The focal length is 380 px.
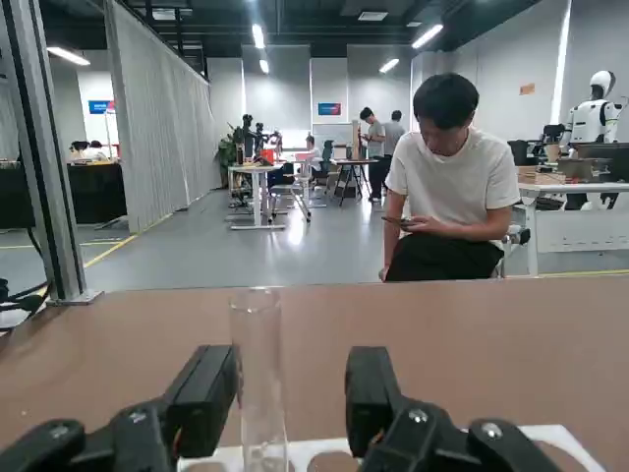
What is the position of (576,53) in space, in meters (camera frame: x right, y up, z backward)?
(3.198, 2.305, -4.655)

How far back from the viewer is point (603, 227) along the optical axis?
225.2cm

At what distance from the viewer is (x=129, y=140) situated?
4299mm

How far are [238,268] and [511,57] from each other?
5.251 m

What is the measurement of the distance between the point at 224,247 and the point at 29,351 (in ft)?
11.098

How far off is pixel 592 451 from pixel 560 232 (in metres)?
2.346

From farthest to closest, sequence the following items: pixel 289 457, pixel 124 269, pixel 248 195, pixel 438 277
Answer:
pixel 248 195 > pixel 124 269 > pixel 438 277 > pixel 289 457

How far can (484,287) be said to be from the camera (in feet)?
2.014

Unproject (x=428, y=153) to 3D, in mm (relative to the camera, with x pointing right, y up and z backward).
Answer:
(403, 315, -1385)

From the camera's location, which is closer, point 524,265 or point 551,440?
point 551,440

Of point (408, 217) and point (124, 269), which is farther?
point (124, 269)

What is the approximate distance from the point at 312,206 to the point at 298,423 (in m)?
5.657

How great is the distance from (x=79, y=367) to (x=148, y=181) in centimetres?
478.4

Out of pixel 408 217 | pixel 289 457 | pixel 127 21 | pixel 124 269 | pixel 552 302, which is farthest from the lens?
pixel 127 21

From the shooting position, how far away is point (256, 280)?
287.9 centimetres

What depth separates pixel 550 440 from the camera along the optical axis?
0.569 ft

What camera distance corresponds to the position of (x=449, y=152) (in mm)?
1341

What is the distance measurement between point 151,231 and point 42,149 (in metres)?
4.294

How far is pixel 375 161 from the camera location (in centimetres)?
570.1

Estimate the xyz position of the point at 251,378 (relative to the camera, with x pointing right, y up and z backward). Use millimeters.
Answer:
(-23, -49, -133)

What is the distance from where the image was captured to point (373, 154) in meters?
5.807

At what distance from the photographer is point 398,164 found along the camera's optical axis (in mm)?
1496

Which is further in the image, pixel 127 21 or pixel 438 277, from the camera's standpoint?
pixel 127 21
